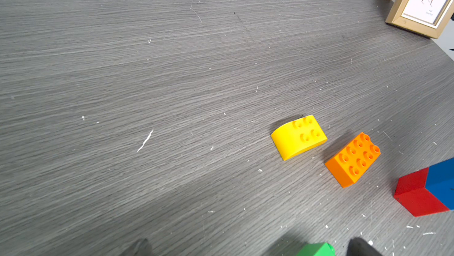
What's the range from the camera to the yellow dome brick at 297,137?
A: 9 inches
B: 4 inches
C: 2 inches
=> A
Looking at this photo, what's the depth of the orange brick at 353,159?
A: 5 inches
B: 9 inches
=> B
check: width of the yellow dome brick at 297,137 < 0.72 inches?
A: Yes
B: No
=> B
